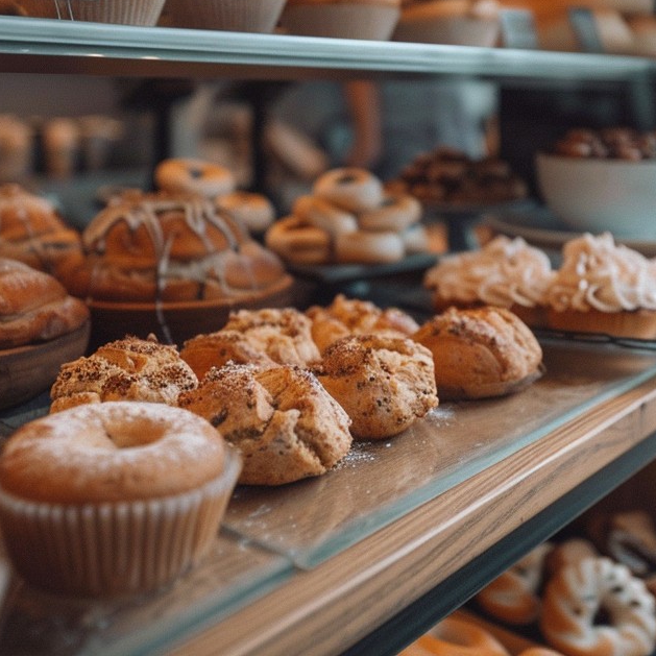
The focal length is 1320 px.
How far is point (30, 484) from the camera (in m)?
0.48
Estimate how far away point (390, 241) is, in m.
0.98
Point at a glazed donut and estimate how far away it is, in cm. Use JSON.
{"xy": [110, 454], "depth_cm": 49.0}
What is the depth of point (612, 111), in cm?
113.6
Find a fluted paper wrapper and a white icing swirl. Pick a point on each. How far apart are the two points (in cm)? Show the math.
Fluted paper wrapper: at (110, 538), depth ~ 47.4 cm
White icing swirl: at (612, 277), depth ~ 79.0 cm
Offset across the image ~ 24.0 cm
Depth offset = 79.0 - 47.4 = 31.6 cm
Straight-line distance = sqrt(offset across the image**2 + depth offset**2) = sqrt(24.0**2 + 31.6**2) = 39.7 cm
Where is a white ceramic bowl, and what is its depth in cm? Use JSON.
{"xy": [617, 193], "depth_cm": 95.6}
